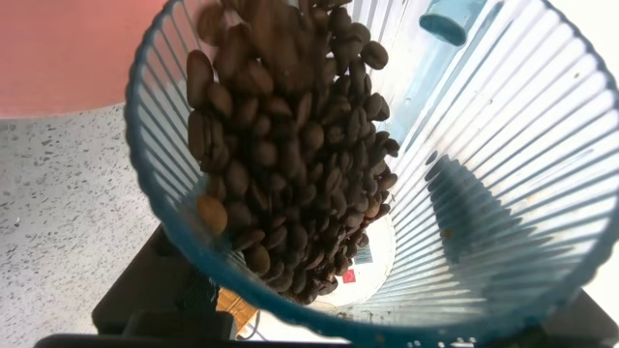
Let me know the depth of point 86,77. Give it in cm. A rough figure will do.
about 8 centimeters
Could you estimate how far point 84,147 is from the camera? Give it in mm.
about 181 millimeters
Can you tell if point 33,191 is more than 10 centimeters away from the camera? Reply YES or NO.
YES
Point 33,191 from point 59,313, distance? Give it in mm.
about 185 millimeters
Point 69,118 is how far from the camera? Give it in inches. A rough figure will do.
about 6 inches
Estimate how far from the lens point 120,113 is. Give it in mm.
about 186 millimeters
